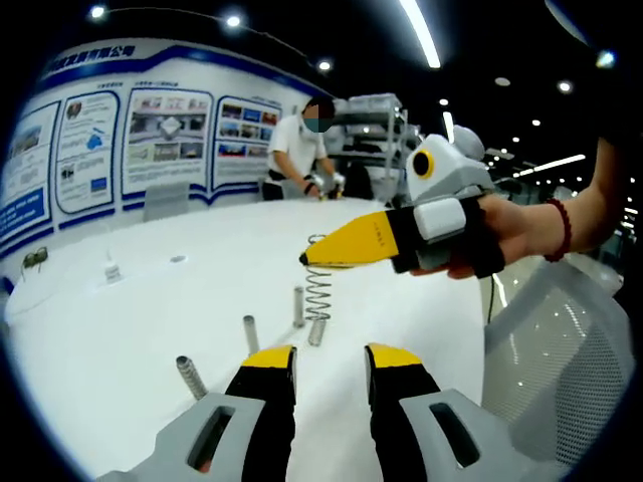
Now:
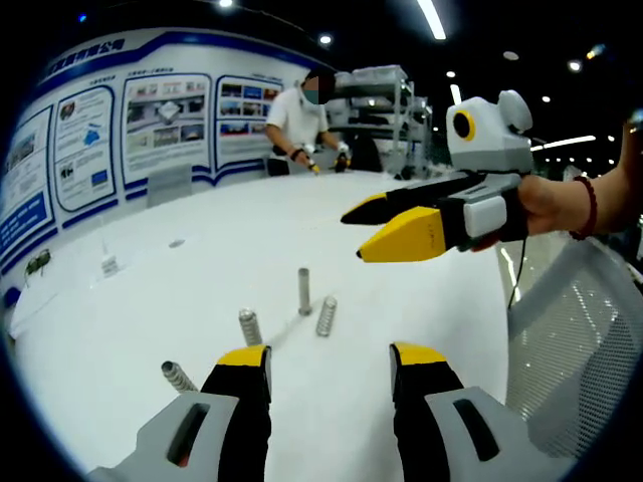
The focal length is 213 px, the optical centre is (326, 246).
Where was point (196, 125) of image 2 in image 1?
[196, 143]
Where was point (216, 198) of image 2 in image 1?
[216, 217]
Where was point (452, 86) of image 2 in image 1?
[445, 114]
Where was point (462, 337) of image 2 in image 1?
[441, 347]
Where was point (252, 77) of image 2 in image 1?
[252, 100]
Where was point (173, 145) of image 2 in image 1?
[172, 161]
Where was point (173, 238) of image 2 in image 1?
[174, 253]
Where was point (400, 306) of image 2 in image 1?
[384, 321]
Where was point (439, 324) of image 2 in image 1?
[420, 336]
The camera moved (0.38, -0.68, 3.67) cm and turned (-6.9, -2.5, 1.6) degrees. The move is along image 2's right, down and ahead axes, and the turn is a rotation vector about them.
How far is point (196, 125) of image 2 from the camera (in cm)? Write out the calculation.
Same point in image 1: (196, 143)
Lens distortion: too large to triangulate
Estimated depth ≈ 157.6 cm
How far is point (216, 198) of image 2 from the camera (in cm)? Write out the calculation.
Same point in image 1: (216, 217)
Lens distortion: too large to triangulate
Estimated depth ≈ 78.2 cm
